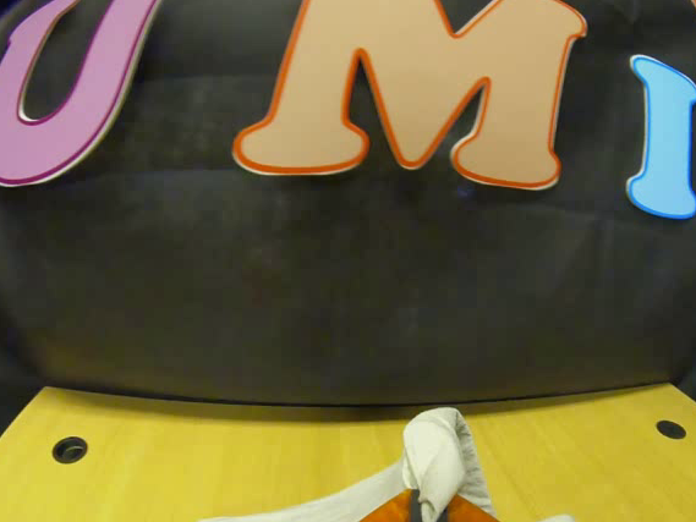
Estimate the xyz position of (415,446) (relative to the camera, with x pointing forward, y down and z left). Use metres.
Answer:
(0.151, 0.092, -0.027)

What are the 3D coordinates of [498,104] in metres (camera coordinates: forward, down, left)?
(0.360, -0.193, -0.144)

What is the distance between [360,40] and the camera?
0.311 m

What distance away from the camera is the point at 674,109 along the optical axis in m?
0.390

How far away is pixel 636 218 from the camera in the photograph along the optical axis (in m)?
0.426

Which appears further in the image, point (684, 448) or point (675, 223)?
point (675, 223)

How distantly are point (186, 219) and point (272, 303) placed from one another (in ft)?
0.437

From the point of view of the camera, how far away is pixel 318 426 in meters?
0.449

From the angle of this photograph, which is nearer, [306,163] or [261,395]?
[306,163]

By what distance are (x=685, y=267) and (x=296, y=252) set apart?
57.4cm

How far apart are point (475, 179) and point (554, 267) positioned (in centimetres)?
16.6

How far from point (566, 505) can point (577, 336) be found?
0.265m

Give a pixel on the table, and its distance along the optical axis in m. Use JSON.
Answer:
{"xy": [169, 489], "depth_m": 0.318}

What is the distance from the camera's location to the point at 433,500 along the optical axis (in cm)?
11.0

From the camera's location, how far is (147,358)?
41.9 centimetres

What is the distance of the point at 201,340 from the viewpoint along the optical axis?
41.2cm

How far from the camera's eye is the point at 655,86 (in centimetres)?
38.3
